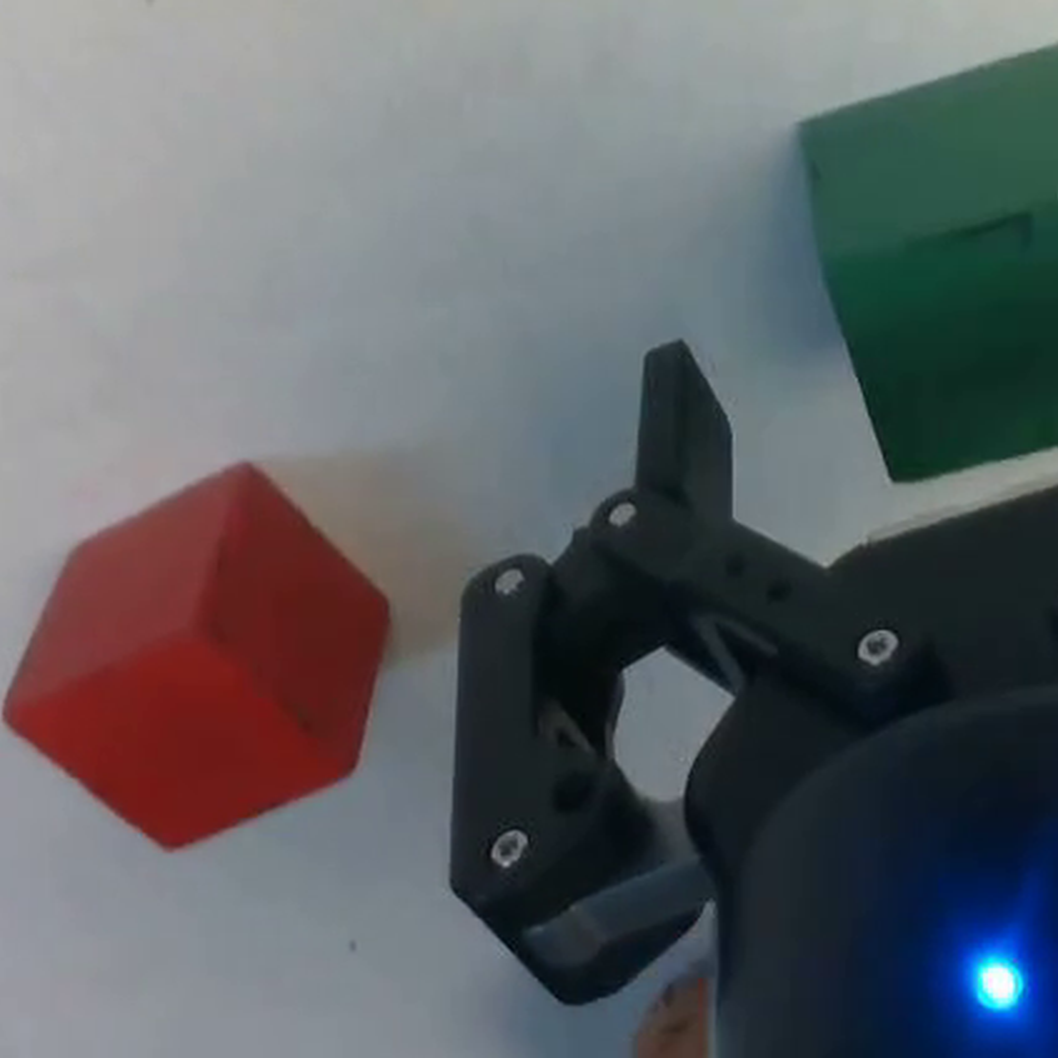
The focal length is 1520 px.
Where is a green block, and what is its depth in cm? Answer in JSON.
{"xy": [974, 196], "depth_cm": 23.8}
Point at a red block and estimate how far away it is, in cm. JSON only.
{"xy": [196, 676], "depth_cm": 28.4}
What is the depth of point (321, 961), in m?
0.427
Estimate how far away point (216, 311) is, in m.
0.295
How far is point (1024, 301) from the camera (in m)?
0.241
